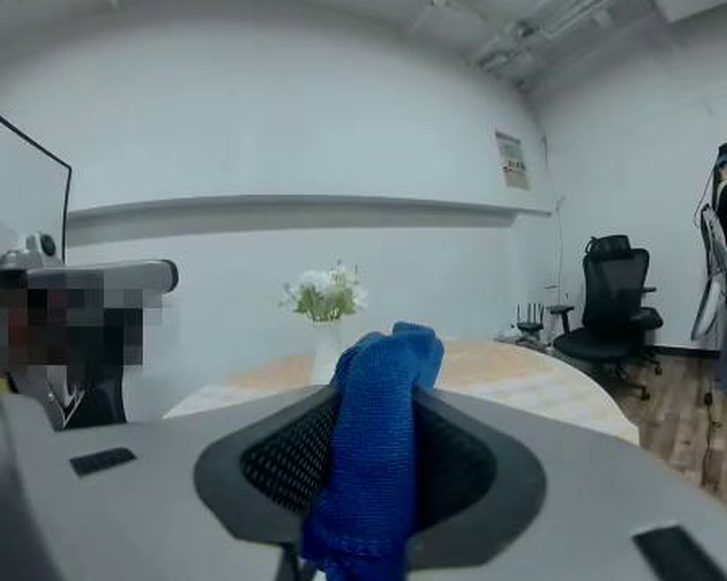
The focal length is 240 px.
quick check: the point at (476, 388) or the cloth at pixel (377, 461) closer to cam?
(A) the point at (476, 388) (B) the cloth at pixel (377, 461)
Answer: (B) the cloth at pixel (377, 461)
